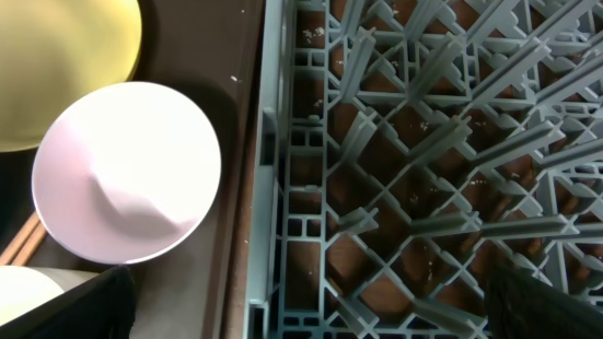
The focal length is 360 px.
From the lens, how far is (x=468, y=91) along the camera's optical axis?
280mm

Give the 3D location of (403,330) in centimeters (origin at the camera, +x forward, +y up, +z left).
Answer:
(24.0, -10.9, -6.9)

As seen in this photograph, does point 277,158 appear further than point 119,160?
No

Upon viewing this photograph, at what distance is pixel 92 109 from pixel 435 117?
0.250 metres

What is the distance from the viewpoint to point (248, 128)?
0.283 m

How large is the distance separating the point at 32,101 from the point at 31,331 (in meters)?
0.290

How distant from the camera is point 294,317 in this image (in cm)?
24.4

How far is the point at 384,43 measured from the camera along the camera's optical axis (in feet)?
0.964

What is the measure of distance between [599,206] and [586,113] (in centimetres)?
7.7

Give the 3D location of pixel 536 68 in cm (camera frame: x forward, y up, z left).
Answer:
(28.9, 8.4, -19.4)

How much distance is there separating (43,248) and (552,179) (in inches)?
15.08

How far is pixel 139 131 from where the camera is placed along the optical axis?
0.852 ft

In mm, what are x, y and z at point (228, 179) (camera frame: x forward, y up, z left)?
(273, -8, 56)

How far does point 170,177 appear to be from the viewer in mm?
268

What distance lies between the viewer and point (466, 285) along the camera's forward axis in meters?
0.253

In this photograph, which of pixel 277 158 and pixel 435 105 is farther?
pixel 435 105

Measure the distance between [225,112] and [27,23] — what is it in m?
0.187

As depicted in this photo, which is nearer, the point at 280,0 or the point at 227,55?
the point at 280,0

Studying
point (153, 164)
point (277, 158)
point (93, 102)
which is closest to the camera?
point (277, 158)

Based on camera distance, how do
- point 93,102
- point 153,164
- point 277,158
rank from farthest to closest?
point 153,164
point 93,102
point 277,158

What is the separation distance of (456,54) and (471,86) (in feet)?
0.285

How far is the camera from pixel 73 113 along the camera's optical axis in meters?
0.232

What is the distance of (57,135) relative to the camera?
23.0cm
